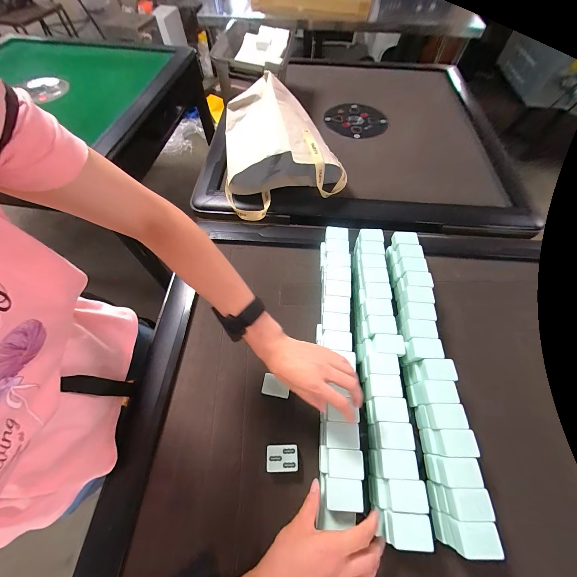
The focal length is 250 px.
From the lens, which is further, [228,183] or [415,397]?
[228,183]

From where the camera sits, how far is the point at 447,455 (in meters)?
0.374

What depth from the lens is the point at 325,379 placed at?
33.6cm

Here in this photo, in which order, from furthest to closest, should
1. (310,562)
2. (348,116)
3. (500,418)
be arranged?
(348,116), (500,418), (310,562)

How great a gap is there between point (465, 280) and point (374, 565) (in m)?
0.575

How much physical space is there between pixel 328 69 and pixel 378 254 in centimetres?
93.9

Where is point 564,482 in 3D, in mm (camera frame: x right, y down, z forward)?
(485, 341, 444)

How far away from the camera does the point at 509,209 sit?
696mm

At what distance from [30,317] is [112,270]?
4.284 feet

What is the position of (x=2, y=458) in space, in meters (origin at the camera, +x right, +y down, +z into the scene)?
(-0.230, 0.137, 0.204)

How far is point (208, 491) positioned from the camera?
1.326 feet

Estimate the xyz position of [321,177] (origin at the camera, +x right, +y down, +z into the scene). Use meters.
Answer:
(0.082, -0.275, 0.624)

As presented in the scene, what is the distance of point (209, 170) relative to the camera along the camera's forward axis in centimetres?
80.7

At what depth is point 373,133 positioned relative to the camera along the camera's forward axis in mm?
884

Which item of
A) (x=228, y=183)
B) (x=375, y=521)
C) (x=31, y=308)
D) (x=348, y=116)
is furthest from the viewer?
(x=348, y=116)

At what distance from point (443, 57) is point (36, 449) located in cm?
201.6

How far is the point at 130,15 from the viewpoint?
1874 mm

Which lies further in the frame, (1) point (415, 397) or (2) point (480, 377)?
(2) point (480, 377)

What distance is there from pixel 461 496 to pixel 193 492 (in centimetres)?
39.6

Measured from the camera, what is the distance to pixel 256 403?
0.469 metres

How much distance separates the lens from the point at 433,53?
5.877ft

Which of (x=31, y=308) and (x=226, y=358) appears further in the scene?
(x=226, y=358)

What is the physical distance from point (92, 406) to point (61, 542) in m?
1.074
